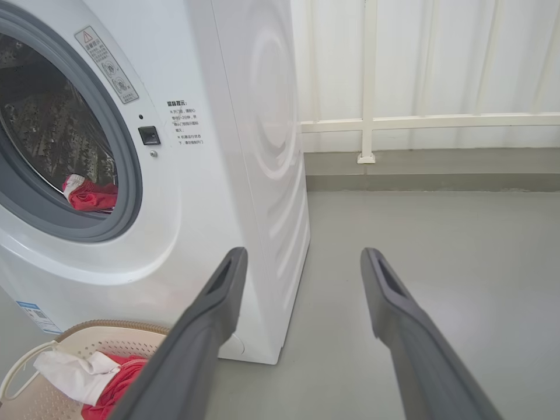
Question: Give me the range from the camera to the white railing near (446, 119). Measure in cm. Digits only.
Answer: 112.2

Question: how far away is pixel (374, 281) from the camera in this shot
Measure in cm. Digits only.
Answer: 9.0

Question: Depth-wise, pixel (427, 254) or pixel (356, 106): which comes first?
Answer: pixel (427, 254)

Question: Pixel (345, 256) and pixel (272, 384): which of them is farther from the lens?
Answer: pixel (345, 256)

